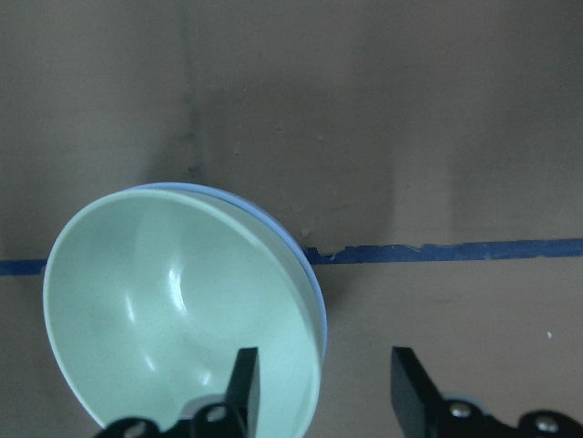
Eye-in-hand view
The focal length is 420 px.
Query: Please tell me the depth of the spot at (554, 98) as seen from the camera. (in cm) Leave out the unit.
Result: 20.8
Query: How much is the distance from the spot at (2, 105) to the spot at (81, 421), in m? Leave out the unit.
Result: 0.207
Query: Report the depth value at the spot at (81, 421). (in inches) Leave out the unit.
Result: 11.1
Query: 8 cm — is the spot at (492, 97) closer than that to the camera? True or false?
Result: false
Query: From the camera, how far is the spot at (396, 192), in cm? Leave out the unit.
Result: 22.6
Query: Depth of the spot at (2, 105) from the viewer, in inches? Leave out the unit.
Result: 9.3
